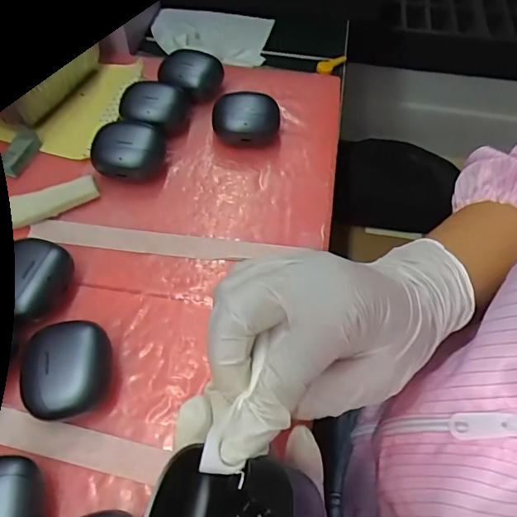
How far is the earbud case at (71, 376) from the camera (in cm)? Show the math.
Opposite edges: (65, 321), (65, 419)
Physical size: about 5.8 cm
Size in the image = 419 - 321 = 98 px
Focal length: about 460 px
Depth = focal length * physical size / size in the image = 460 * 5.8 / 98 = 27.2 cm
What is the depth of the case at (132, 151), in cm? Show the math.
Opposite edges: (90, 151), (166, 151)
Physical size: about 6.0 cm
Size in the image = 166 - 90 = 76 px
Depth = focal length * physical size / size in the image = 460 * 6.0 / 76 = 36.3 cm
